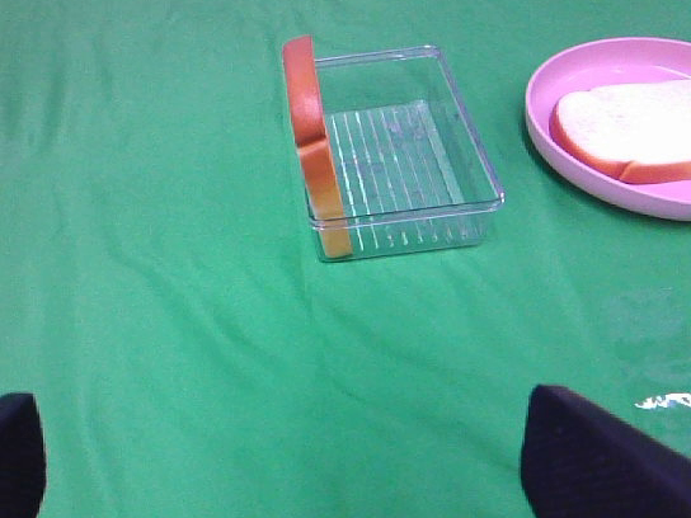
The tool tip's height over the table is twenty-four centimetres.
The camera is thirty-six centimetres above the table.
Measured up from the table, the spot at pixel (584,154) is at two centimetres.
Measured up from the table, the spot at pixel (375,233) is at three centimetres.
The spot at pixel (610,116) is three centimetres above the table.
